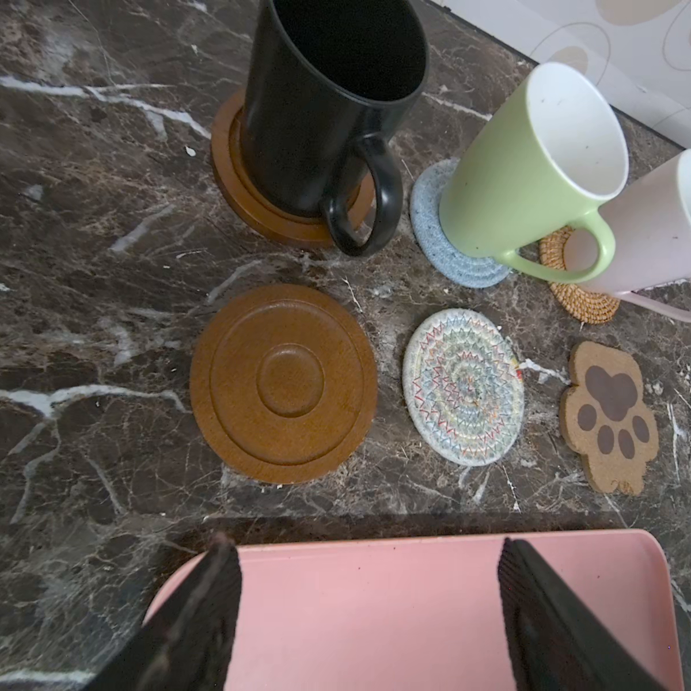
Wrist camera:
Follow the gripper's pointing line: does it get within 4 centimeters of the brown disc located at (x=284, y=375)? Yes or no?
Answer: no
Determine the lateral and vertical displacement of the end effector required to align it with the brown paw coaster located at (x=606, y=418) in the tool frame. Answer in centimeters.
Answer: right: 20.5 centimeters, down: 11.6 centimeters
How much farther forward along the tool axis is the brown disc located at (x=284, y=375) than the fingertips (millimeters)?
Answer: 133 millimeters
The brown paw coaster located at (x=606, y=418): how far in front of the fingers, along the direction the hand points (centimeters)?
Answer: 20.9 centimeters
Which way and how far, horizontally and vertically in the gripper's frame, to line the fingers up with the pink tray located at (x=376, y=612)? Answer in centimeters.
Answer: right: 0.4 centimeters, down: 14.3 centimeters
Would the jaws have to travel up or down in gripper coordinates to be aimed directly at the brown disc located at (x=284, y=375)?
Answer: down
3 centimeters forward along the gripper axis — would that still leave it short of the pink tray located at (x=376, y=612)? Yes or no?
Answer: yes
